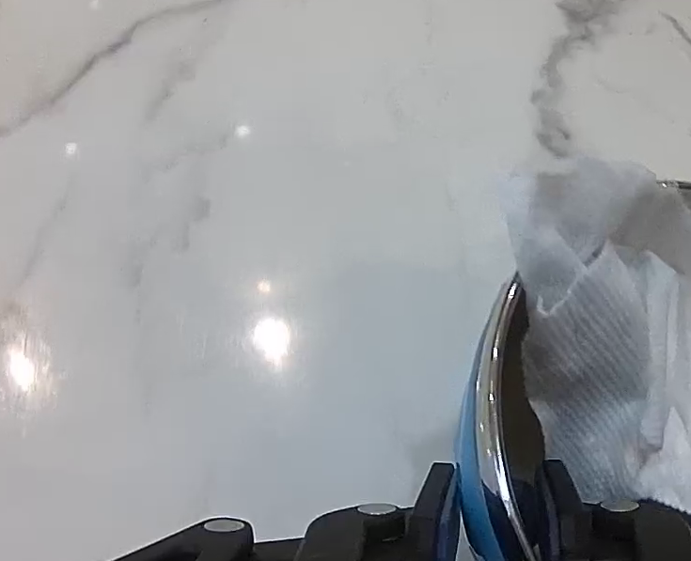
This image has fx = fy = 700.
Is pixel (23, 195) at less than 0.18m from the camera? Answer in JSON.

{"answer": false}

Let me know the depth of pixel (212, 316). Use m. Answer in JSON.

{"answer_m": 0.224}

